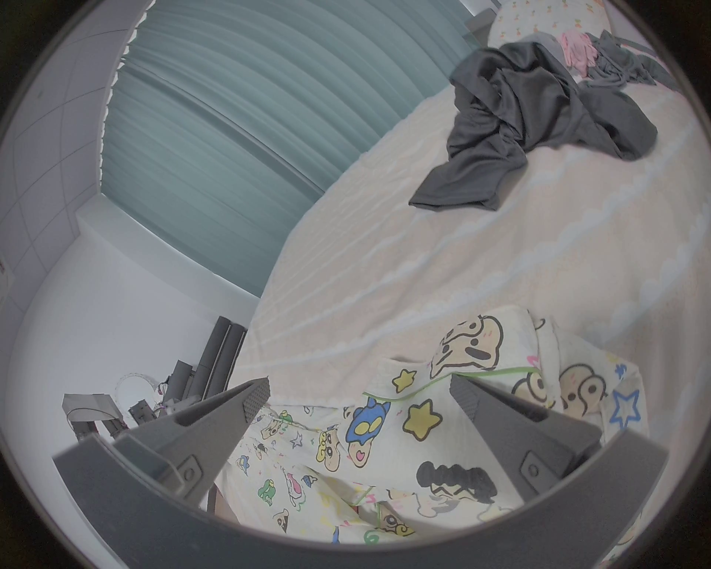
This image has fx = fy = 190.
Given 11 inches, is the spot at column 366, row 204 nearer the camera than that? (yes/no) No
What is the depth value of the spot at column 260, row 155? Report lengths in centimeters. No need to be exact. 115 centimeters
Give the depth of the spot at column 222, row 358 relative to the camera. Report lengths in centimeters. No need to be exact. 171 centimeters
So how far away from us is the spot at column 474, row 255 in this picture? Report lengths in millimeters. 167 millimeters
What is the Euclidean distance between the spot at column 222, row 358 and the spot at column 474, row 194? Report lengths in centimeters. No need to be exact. 235 centimeters
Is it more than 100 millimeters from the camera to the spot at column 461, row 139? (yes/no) Yes
